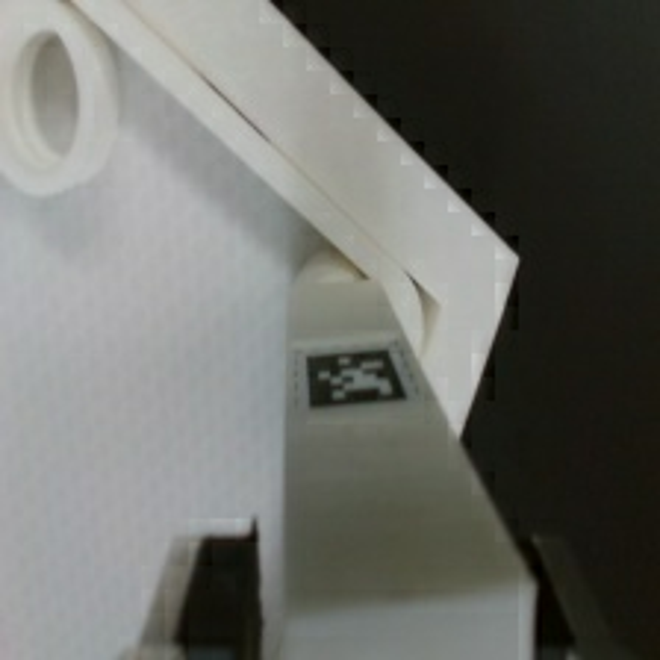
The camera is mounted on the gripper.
Question: Estimate the distance from the camera to the surface at (51, 51). Reply in plain English.
Answer: 15.9 centimetres from the camera.

Question: If I'm looking through this camera, how far away is the surface at (142, 357)? Reply in plain English.
Answer: It's roughly 17.9 centimetres from the lens.

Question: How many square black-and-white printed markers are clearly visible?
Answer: There is one square black-and-white marker visible.

Question: How far away does the spot @ (369, 487) sit from the point where this was shot? Reply in plain English.
Answer: Depth: 7.3 centimetres.

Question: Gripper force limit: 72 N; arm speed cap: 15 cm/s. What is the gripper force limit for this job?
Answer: The gripper force limit is 72 N.

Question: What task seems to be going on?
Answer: The gripper seems to be placing or fitting a white part into the corner of a white frame.

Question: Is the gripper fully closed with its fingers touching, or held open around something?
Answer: The gripper is held open, with its fingers on either side of a white block-like part.

